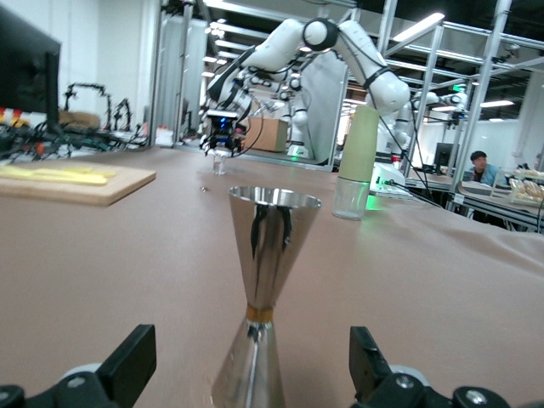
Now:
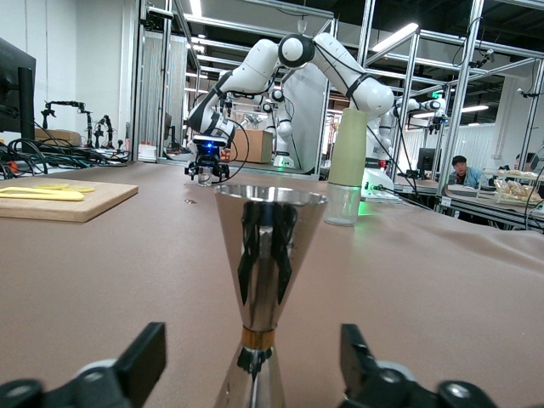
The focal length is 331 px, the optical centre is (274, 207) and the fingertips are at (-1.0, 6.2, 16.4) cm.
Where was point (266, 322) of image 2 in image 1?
[266, 301]
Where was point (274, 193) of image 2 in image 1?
[277, 195]
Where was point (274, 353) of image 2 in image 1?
[272, 326]
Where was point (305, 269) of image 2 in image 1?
[307, 260]
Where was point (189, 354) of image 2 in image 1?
[200, 327]
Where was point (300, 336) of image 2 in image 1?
[299, 318]
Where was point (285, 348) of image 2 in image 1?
[283, 325]
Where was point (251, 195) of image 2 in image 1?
[258, 197]
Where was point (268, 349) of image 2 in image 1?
[267, 323]
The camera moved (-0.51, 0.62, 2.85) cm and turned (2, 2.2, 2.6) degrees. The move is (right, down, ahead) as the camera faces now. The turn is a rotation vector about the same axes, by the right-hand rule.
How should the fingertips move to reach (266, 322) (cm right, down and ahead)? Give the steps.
In image 1: (266, 301)
Lens distortion: small
Without the rotation = (266, 301) rotated by (-2, -2.2, -2.6) degrees = (258, 314)
Shift in x = 258 - 266 = -8 px, too small to triangulate
Depth ≈ 13.9 cm
Right of the camera = (x - centre x) × depth / focal length = (266 - 274) × 13.9 / 331 = -0.3 cm
Down from the camera = (y - centre y) × depth / focal length = (322 - 207) × 13.9 / 331 = 4.8 cm
From the fingertips = (right, down, depth) - fingertips = (-0.3, 4.8, 13.9) - (-1.0, 6.2, 16.4) = (0.7, -1.4, -2.5) cm
Between the fingers? maybe
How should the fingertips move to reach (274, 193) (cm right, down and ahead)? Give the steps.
In image 1: (277, 195)
Lens distortion: small
Without the rotation = (277, 195) rotated by (-2, -2.2, -2.6) degrees = (264, 207)
Shift in y = 207 - 193 = 14 px
Pixels from centre = 207 - 207 = 0 px
Depth = (focal length × move down - pixels from centre × move ahead) / shift = (331 × 0.62 - 0 × 2.85) / 14 = (205.22 - 0) / 14 = 205.22 / 14 = 14.7 cm
Right of the camera = (x - centre x) × depth / focal length = (274 - 274) × 14.7 / 331 = 0.0 cm
Down from the camera = (y - centre y) × depth / focal length = (193 - 207) × 14.7 / 331 = -0.6 cm
From the fingertips = (right, down, depth) - fingertips = (0.0, -0.6, 14.7) - (-1.0, 6.2, 16.4) = (1.0, -6.8, -1.7) cm
Between the fingers? no
